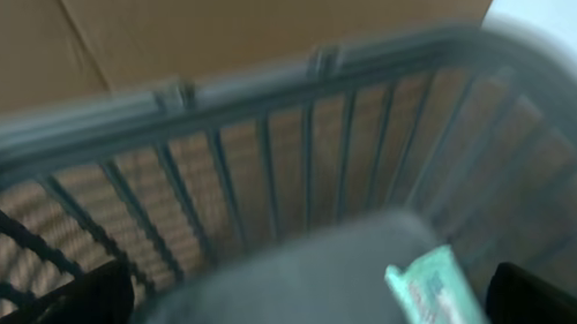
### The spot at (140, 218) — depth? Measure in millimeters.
318 mm.

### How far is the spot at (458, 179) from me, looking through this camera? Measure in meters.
0.346 m.

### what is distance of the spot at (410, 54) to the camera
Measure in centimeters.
27.4 cm.

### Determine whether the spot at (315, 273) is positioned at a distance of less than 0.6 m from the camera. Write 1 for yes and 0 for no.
1

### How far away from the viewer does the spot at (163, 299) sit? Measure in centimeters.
41.0 cm.

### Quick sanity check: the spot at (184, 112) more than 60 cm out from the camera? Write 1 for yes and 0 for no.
0

